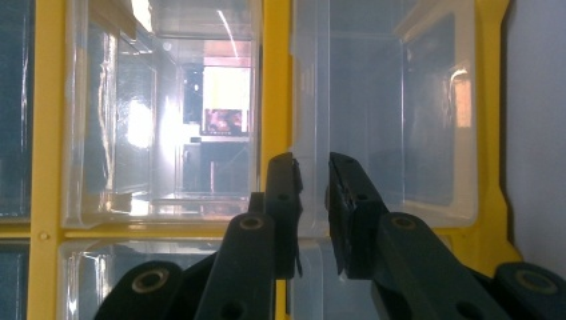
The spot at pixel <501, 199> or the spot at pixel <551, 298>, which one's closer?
The spot at pixel <551, 298>
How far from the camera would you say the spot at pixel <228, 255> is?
0.060 metres
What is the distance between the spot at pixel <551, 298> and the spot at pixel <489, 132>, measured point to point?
0.103 metres
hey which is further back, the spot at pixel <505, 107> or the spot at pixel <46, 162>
The spot at pixel <505, 107>
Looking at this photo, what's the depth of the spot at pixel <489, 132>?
0.134 metres
